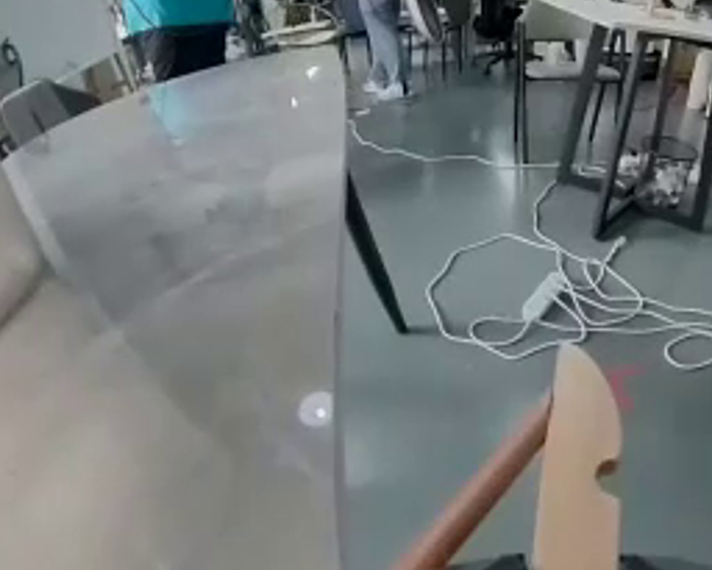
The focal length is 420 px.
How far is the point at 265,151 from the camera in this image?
34.5cm

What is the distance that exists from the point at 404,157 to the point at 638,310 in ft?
5.066

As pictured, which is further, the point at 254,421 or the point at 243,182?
the point at 243,182

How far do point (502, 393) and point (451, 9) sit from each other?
327.6 cm

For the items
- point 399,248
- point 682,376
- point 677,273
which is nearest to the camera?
point 682,376

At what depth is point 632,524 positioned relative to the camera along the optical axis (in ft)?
2.108

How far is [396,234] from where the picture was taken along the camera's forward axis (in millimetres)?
1682

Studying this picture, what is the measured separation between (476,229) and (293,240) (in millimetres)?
1454

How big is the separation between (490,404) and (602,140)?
197.0 cm

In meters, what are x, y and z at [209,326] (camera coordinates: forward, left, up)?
(0.190, 0.062, -0.016)

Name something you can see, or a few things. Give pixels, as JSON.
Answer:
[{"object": "wooden hanger", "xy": [574, 462]}]

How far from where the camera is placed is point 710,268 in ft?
3.702

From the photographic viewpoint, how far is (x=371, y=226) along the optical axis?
1.775m

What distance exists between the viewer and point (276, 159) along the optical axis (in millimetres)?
325

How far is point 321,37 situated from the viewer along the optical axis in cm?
352.7

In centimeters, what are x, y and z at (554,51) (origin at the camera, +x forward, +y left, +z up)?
(171.7, -81.1, 113.2)

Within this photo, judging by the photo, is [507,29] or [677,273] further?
[507,29]

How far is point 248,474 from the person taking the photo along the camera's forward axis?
0.130 metres
